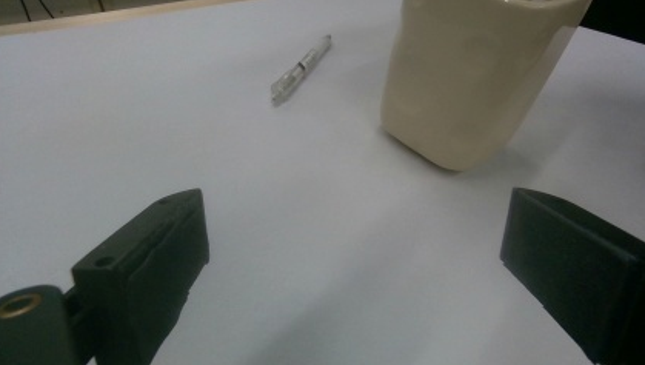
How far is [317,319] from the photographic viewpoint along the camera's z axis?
0.483 feet

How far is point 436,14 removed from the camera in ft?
0.571

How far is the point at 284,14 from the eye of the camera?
41.9 cm

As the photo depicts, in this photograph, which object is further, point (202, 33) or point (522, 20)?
point (202, 33)

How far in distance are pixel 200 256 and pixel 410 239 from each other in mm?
127

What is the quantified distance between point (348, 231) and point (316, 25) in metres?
0.307

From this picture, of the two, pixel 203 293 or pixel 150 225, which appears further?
pixel 203 293

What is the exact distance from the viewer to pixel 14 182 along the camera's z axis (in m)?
0.188

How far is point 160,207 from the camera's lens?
0.079 m

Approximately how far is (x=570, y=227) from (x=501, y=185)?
164 mm

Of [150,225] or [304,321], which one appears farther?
[304,321]

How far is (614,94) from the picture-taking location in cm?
33.5

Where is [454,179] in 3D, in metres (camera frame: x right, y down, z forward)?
(0.088, -0.002, 0.222)

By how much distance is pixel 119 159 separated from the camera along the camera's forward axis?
20.9cm

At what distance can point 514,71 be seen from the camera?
167 millimetres

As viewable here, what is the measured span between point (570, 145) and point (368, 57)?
198 mm

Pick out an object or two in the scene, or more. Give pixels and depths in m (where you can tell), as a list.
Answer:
- cup (467, 82): 0.178 m
- clear pen (300, 70)

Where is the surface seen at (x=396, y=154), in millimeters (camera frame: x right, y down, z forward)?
(52, -19, 235)
